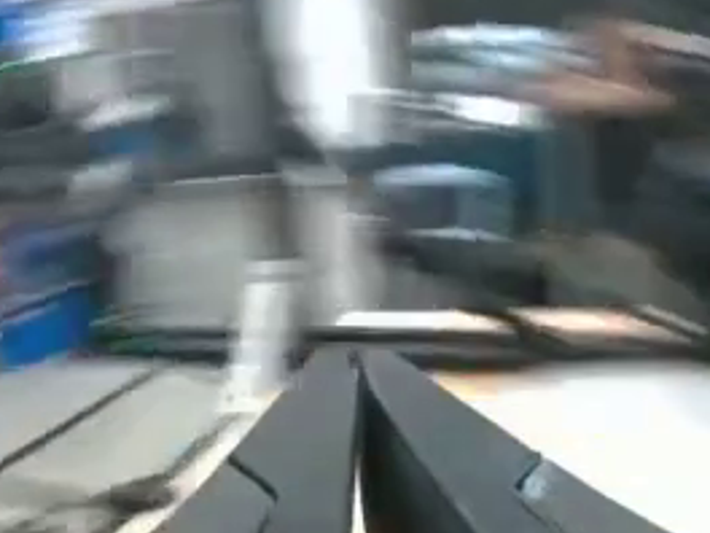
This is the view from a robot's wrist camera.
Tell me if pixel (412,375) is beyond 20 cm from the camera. No.
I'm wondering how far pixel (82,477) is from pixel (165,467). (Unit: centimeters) That's roughly 6.2 cm.
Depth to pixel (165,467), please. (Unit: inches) Depth: 25.0 in.
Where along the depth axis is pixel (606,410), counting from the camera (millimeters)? 642 mm.
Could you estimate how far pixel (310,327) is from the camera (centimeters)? Close to 82.0 cm.
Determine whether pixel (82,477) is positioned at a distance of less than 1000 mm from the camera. Yes.
